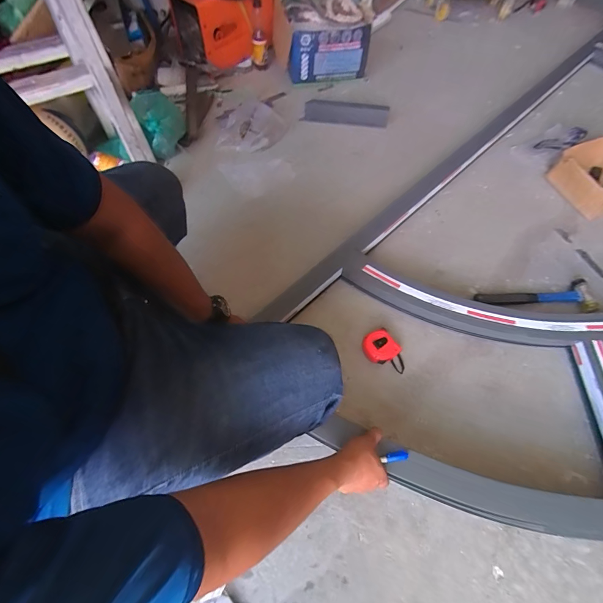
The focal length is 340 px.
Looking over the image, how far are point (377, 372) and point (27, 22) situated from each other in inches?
53.58

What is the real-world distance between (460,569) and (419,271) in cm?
65.6

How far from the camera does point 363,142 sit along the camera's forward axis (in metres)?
1.279

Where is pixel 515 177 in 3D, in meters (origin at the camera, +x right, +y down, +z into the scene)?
(0.736, -0.426, 1.189)

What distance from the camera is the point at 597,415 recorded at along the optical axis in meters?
0.732

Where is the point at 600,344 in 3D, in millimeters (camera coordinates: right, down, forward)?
(685, 99, 791)

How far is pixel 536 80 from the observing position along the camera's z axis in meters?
1.688

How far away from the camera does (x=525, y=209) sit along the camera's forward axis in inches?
43.31

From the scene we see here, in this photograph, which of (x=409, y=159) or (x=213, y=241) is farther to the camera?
(x=409, y=159)

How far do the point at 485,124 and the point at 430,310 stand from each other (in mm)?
853

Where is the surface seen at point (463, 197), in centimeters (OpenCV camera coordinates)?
(53.0, -33.8, 112.6)

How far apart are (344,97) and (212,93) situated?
521mm

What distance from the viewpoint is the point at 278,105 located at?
4.255 feet

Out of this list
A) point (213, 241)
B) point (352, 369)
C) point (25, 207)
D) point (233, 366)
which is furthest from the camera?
point (213, 241)

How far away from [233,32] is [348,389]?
1406 mm

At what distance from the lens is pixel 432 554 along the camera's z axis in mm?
632

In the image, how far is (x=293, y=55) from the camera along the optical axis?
1.313 meters

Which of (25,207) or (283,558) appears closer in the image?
(25,207)

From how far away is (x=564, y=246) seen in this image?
3.323 feet

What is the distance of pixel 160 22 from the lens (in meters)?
1.378

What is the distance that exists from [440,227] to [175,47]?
1.269 meters

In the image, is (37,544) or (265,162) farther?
(265,162)

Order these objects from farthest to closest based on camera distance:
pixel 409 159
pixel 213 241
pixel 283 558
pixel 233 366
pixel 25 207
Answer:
pixel 409 159, pixel 213 241, pixel 283 558, pixel 233 366, pixel 25 207
